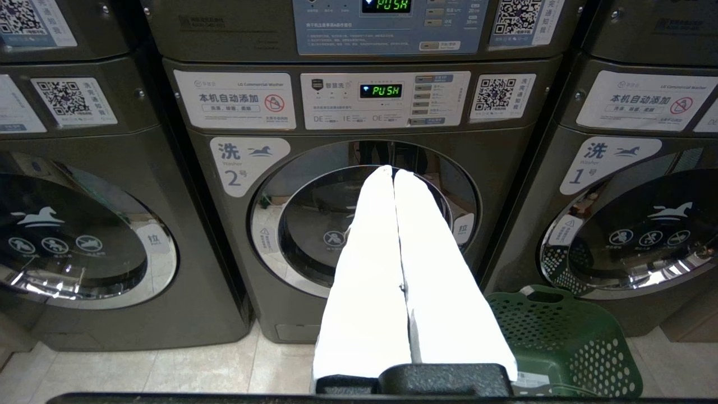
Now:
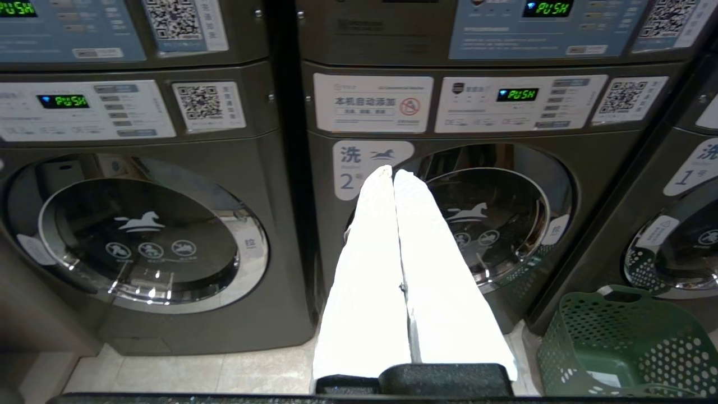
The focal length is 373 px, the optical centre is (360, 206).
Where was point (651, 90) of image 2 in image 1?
[522, 87]
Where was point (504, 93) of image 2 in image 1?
[366, 89]
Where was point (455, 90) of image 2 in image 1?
[315, 86]
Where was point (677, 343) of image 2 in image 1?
[600, 343]
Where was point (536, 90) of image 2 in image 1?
[399, 86]
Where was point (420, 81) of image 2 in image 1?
[277, 77]
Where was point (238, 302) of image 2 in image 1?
[155, 298]
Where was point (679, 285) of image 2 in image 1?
[598, 285]
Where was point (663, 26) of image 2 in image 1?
[515, 23]
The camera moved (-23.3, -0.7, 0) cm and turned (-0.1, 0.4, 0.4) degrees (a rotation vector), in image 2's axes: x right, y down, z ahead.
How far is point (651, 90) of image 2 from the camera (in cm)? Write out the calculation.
Same point in image 1: (522, 87)
Lens distortion: small
With the camera's turn undone = (522, 87) rotated by (0.1, -0.4, -0.4) degrees = (518, 86)
Disparity in x = 518 - 651 = -133 px
Pixels from centre = 518 - 360 = 158 px
Depth = (focal length * move right - pixels from centre * move ahead) / disparity = (373 * (-23.3) - 158 * 0) / (-133) = (-8690.9 - 0) / (-133) = -8690.9 / (-133) = 65.3 cm
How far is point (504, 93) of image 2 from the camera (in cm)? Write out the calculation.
Same point in image 1: (366, 89)
Lens distortion: small
With the camera's turn undone = (366, 89) rotated by (0.1, -0.4, -0.4) degrees = (363, 88)
Disparity in x = 363 - 504 = -141 px
Pixels from centre = 363 - 360 = 3 px
Depth = (focal length * move right - pixels from centre * move ahead) / disparity = (373 * (-23.3) - 3 * 0) / (-141) = (-8690.9 - 0) / (-141) = -8690.9 / (-141) = 61.6 cm
